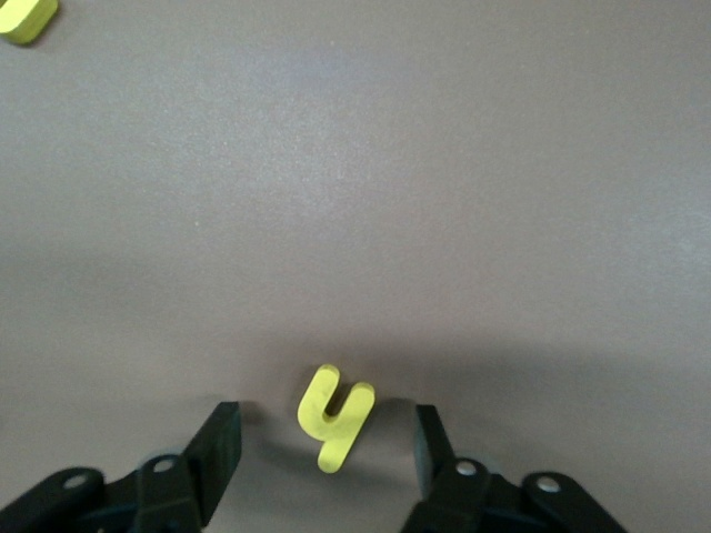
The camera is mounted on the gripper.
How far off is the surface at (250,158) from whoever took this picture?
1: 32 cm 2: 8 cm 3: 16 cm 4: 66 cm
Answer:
3: 16 cm
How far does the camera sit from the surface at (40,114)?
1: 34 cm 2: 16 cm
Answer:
2: 16 cm
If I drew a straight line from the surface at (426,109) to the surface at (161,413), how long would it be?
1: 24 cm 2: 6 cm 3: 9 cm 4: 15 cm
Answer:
4: 15 cm
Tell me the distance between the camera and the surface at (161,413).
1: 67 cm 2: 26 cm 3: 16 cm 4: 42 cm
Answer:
3: 16 cm
